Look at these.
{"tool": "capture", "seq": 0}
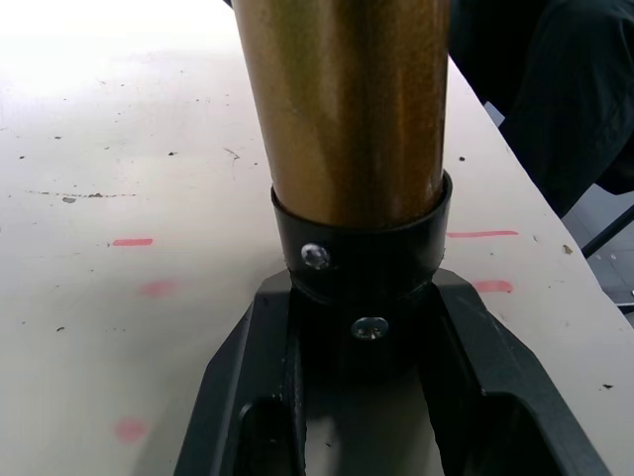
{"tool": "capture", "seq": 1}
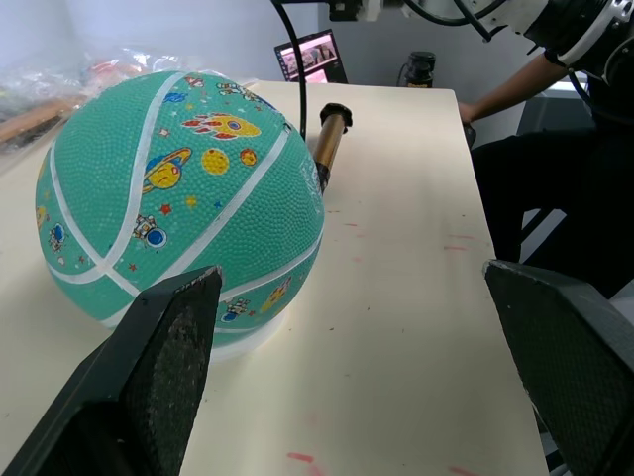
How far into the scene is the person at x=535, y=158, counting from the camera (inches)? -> It's 33.5 inches away.
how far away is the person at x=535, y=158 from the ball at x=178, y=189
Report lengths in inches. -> Estimated: 35.0 inches.
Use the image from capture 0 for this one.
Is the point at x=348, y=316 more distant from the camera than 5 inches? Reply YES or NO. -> NO
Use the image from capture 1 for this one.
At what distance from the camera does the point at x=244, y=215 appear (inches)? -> 7.2 inches or so.
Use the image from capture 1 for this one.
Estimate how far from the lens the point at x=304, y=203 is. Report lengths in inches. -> Around 8.3 inches.
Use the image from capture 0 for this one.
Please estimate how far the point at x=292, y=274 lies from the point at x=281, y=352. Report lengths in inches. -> About 0.6 inches apart.
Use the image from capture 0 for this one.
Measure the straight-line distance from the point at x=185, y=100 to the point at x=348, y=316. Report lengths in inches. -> I get 5.4 inches.
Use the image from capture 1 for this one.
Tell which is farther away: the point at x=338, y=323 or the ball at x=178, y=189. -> My answer is the point at x=338, y=323.
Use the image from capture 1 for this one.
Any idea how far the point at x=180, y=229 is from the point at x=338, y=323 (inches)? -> Roughly 6.0 inches in a straight line.
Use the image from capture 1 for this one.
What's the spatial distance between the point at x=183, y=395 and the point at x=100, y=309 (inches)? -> That's roughly 5.5 inches.
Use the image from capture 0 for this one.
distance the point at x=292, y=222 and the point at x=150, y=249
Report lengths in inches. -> Around 2.6 inches.
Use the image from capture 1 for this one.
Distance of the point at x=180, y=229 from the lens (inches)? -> About 6.7 inches.
